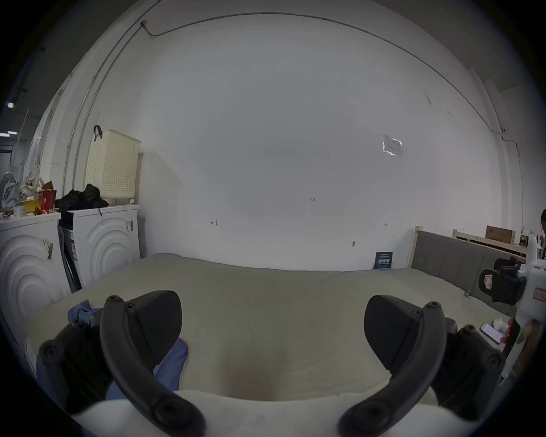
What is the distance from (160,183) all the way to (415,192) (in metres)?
2.044

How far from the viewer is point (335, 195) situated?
1.038 metres

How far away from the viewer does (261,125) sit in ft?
3.230

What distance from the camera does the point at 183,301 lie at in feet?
1.775

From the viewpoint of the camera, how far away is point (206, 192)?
103.6 cm

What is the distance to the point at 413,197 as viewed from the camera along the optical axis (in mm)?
1038

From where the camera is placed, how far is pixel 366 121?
979mm

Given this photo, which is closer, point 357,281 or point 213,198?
point 357,281

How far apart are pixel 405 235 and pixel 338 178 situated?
2.536ft

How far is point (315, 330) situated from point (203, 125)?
1.328m

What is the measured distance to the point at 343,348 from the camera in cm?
36.6

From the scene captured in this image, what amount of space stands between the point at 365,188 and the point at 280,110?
0.811 metres

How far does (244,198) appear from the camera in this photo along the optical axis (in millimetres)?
1038

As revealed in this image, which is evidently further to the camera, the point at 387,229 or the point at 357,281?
the point at 387,229

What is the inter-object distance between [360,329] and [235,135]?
4.052 feet

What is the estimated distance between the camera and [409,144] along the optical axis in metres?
0.994

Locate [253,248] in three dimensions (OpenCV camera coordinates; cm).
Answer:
(-12.9, 19.9, 106.5)

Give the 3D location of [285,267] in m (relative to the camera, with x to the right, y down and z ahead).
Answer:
(0.087, 0.331, 1.074)

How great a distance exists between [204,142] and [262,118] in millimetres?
435

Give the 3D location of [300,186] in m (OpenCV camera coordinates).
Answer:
(0.179, -0.207, 1.031)
